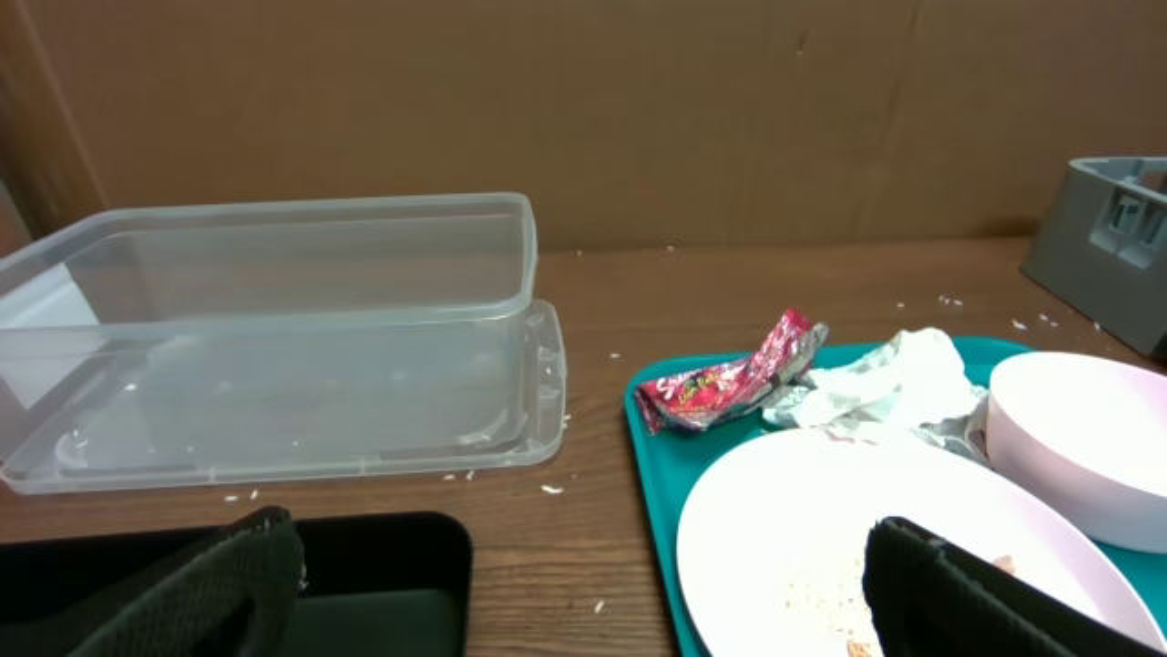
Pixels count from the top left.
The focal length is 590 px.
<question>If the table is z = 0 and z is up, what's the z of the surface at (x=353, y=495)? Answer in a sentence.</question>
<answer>The surface at (x=353, y=495) is 0.0cm above the table.</answer>
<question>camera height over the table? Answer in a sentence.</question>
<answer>The lens's height over the table is 24.6cm.</answer>
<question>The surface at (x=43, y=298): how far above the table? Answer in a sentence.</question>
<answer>The surface at (x=43, y=298) is 7.7cm above the table.</answer>
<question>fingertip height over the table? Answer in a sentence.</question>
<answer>The fingertips are 16.8cm off the table.</answer>
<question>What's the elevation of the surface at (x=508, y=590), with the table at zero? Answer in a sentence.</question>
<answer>The surface at (x=508, y=590) is 0.0cm above the table.</answer>
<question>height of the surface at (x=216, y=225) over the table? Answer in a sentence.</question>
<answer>Measured up from the table, the surface at (x=216, y=225) is at 9.3cm.</answer>
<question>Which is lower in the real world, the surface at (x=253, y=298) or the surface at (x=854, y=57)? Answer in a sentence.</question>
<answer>The one that's lower is the surface at (x=253, y=298).</answer>
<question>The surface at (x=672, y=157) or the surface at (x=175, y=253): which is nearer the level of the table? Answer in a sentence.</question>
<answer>The one that's lower is the surface at (x=175, y=253).</answer>
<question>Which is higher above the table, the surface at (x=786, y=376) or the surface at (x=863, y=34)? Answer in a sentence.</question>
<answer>Of the surface at (x=786, y=376) and the surface at (x=863, y=34), the surface at (x=863, y=34) is higher.</answer>
